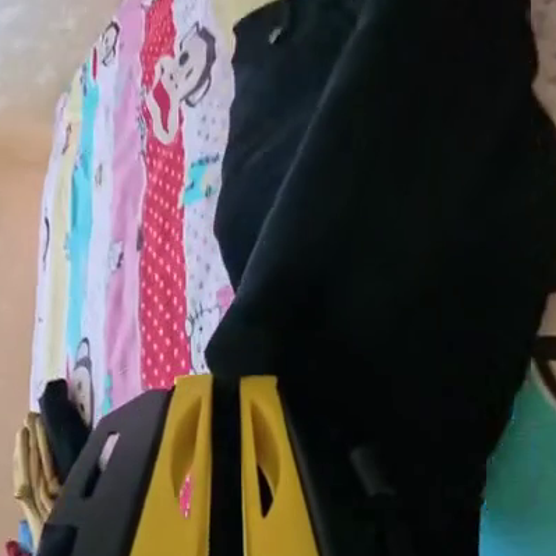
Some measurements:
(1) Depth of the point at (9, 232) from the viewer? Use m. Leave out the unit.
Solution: 1.354
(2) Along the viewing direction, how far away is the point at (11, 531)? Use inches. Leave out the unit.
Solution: 38.4
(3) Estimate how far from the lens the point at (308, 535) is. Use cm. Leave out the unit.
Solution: 6.4
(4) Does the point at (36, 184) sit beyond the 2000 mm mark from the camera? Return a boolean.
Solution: False
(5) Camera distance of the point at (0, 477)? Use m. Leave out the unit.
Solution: 1.022
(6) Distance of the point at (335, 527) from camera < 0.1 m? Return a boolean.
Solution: True
